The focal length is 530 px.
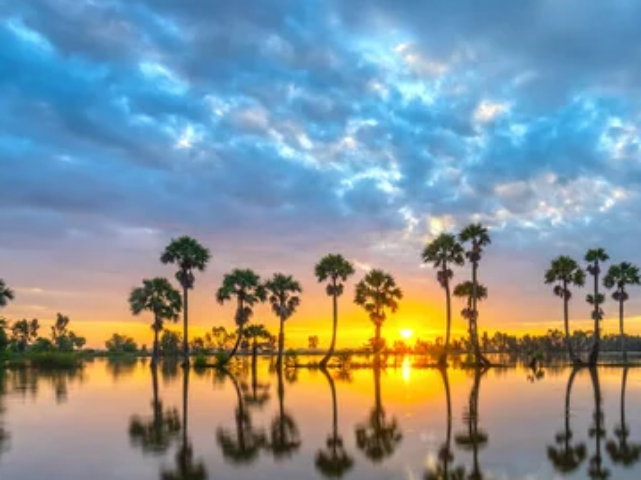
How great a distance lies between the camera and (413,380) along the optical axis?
43011 mm

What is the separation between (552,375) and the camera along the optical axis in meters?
48.5

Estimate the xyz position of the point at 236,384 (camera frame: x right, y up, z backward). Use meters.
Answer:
(-6.55, -11.66, -43.06)

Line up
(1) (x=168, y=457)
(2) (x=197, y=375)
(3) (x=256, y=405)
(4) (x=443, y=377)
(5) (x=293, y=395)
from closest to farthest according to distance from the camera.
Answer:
(1) (x=168, y=457) → (3) (x=256, y=405) → (5) (x=293, y=395) → (4) (x=443, y=377) → (2) (x=197, y=375)

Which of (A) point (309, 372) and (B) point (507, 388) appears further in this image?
(A) point (309, 372)

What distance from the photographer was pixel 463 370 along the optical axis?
58711 millimetres

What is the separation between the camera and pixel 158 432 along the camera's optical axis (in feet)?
65.9

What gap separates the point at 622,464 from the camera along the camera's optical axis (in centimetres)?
1268

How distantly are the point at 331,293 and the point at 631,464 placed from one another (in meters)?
63.0

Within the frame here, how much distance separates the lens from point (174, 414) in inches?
989

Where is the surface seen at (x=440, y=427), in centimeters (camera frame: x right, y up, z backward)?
(454, -712, -1942)

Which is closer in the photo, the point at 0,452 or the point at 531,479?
the point at 531,479

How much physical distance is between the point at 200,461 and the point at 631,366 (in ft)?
203

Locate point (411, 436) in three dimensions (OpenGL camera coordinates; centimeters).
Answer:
(315, -679, -1778)

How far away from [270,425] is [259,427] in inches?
22.5

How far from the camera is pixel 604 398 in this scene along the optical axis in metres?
27.5

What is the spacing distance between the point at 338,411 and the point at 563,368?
4740 centimetres

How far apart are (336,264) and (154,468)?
201ft

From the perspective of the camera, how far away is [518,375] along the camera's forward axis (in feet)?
162

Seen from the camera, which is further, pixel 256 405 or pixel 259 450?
pixel 256 405

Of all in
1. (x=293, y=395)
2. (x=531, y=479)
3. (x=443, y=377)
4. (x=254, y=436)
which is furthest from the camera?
(x=443, y=377)

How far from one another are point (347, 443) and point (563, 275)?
66.1 meters

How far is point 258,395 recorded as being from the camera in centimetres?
3376
